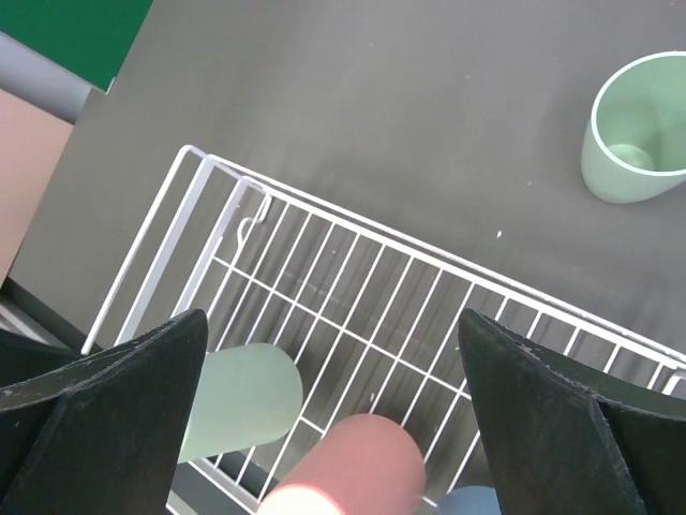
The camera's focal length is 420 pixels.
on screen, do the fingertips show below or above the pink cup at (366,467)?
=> The fingertips appear above the pink cup at (366,467) in the camera image.
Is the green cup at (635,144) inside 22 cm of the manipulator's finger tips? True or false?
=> False.
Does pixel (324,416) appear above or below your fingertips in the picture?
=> Pixel (324,416) appears below the fingertips in the picture.
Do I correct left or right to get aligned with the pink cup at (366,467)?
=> Pretty sure it's right.
